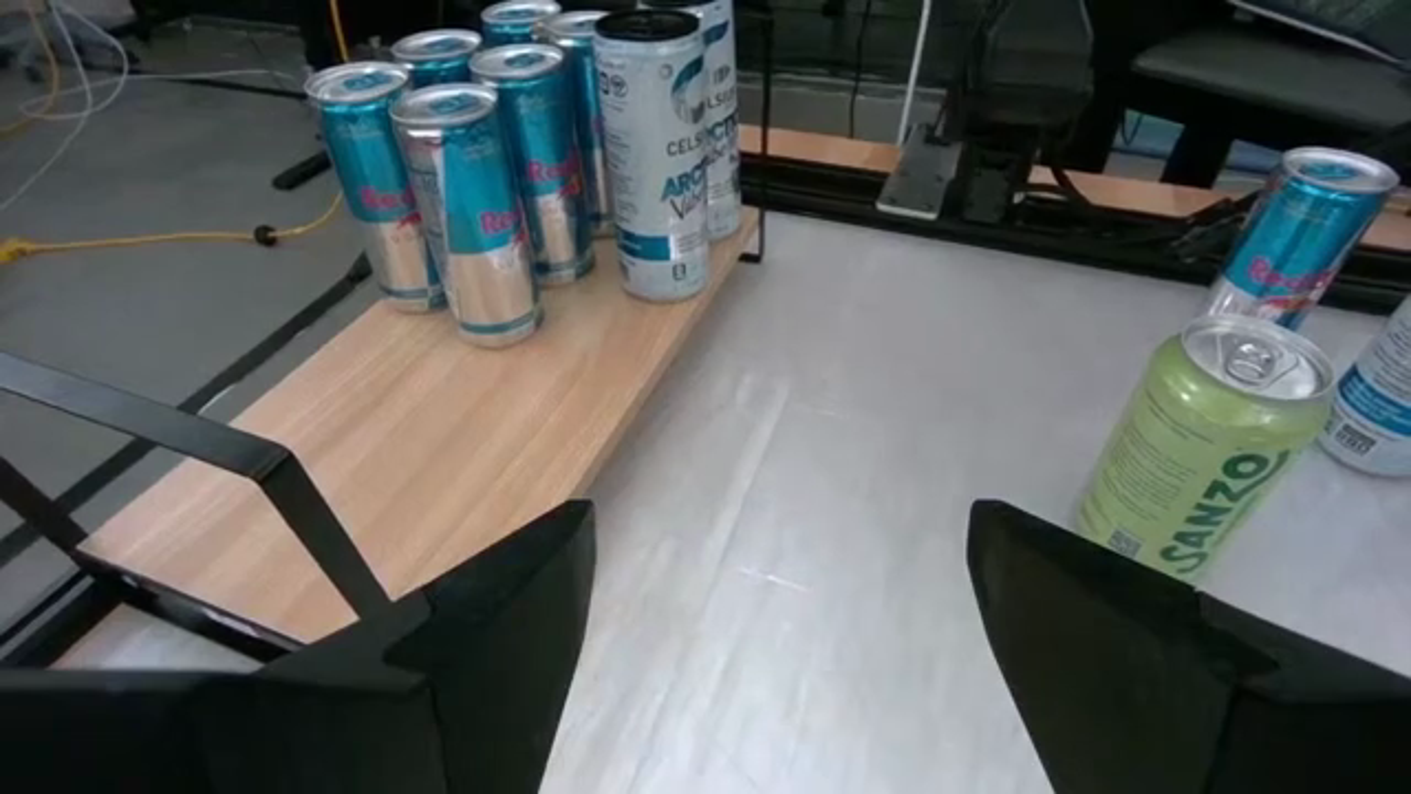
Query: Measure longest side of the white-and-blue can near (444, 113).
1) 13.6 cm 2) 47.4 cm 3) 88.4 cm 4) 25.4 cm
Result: 1)
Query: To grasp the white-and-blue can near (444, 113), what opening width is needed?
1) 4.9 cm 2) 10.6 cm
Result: 1)
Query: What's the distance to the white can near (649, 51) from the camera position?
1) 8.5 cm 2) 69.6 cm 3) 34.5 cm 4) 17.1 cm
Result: 3)
